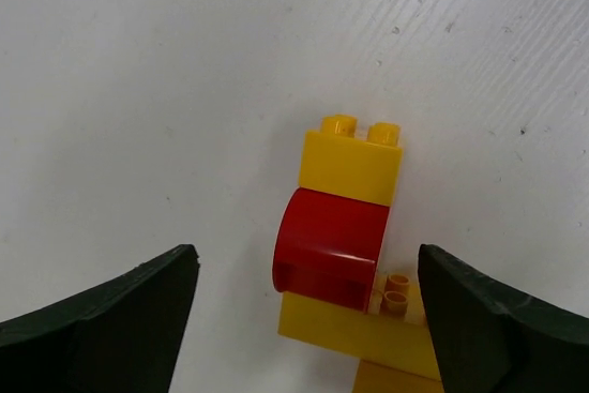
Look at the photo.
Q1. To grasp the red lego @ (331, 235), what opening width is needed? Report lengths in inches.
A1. 1.3in.

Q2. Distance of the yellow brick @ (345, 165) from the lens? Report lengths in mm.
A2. 135mm.

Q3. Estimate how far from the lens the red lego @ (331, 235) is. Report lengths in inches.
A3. 5.2in.

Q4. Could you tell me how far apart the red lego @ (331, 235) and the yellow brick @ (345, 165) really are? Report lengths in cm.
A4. 2.3cm.

